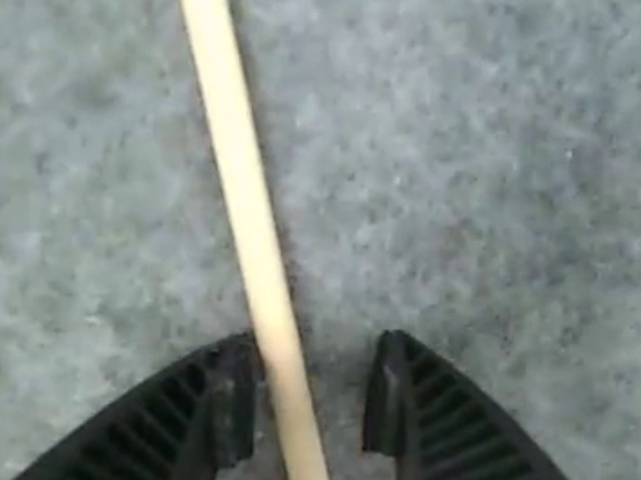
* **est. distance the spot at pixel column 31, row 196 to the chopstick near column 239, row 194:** 3 cm
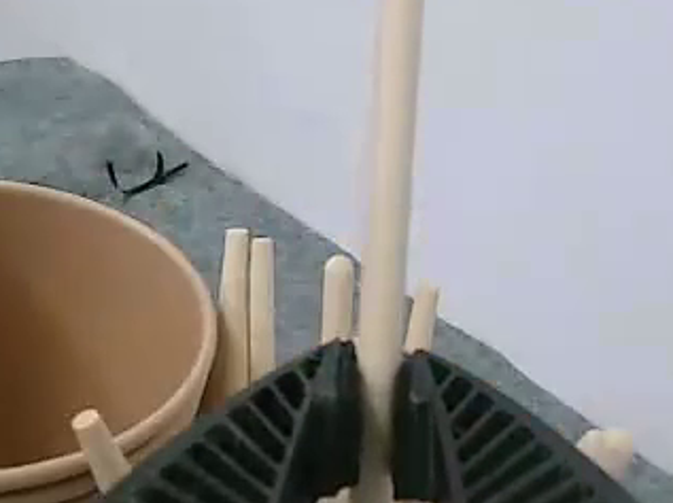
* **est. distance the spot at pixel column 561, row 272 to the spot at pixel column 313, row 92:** 18 cm
